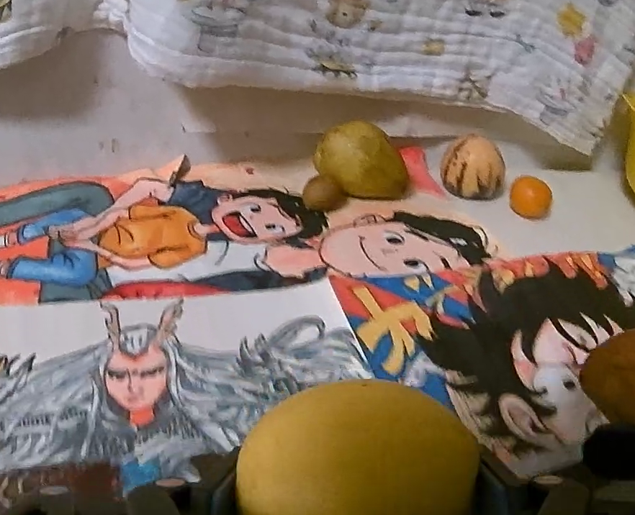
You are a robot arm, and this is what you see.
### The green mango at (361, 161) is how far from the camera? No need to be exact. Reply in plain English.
The range from the camera to the green mango at (361, 161) is 0.38 metres.

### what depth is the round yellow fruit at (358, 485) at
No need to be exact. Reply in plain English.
The estimated depth of the round yellow fruit at (358, 485) from the camera is 0.10 metres.

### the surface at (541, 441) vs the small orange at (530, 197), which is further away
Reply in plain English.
Of the two, the surface at (541, 441) and the small orange at (530, 197), the farther is the small orange at (530, 197).

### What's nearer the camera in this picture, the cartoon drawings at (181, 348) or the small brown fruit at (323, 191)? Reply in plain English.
Of the cartoon drawings at (181, 348) and the small brown fruit at (323, 191), nearest the camera position is the cartoon drawings.

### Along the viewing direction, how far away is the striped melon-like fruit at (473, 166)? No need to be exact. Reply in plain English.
The camera is separated from the striped melon-like fruit at (473, 166) by 0.40 metres.

